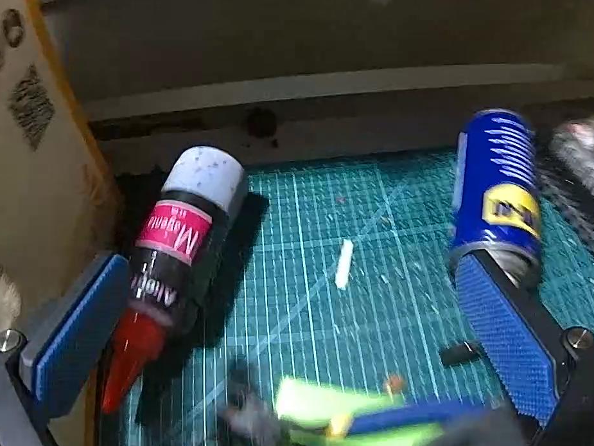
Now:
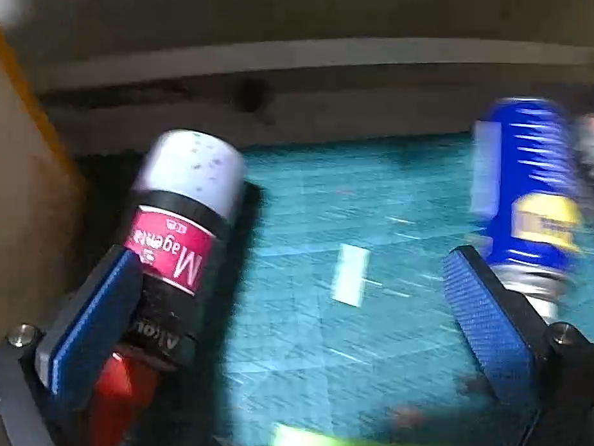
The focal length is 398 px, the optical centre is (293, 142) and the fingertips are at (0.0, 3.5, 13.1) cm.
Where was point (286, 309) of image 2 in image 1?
[284, 292]
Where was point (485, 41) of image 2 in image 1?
[466, 65]
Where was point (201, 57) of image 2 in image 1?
[218, 92]
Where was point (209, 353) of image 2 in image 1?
[214, 328]
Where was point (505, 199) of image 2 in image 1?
[473, 191]
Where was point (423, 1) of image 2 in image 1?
[403, 35]
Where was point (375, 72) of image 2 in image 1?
[367, 100]
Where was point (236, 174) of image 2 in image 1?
[243, 182]
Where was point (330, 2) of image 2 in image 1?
[322, 42]
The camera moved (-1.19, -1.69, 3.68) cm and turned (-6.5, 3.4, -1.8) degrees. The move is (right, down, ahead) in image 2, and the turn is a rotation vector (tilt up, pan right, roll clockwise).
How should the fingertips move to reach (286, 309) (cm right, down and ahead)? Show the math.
Same point in image 1: (284, 292)
Lens distortion: small
With the camera's turn undone = (284, 292) rotated by (6.5, -3.4, 1.8) degrees = (257, 242)
Shift in y = 242 - 309 = -67 px
Pixels from centre = 242 - 142 = 100 px
Depth = (focal length · move down - pixels from centre · move ahead) / shift = (398 · (-1.69) - 100 · 3.68) / (-67) = (-672.62 - 368) / (-67) = -1040.62 / (-67) = 15.5 cm
Right of the camera ≈ -0.3 cm
Down from the camera ≈ 6.9 cm
Offset = (right, down, depth) - fingertips = (-0.3, 6.9, 15.5) - (0.0, 3.5, 13.1) = (-0.3, 3.4, 2.4) cm
Between the fingers? no
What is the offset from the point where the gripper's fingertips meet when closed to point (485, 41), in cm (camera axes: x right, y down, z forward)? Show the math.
Same point in image 1: (466, 65)
Lens distortion: too large to triangulate
Depth by eye ≈ 22.7 cm
Right of the camera ≈ 12.3 cm
Down from the camera ≈ -6.5 cm
Offset = (right, down, depth) - fingertips = (12.3, -6.5, 22.7) - (0.0, 3.5, 13.1) = (12.3, -10.0, 9.6) cm
Between the fingers? no
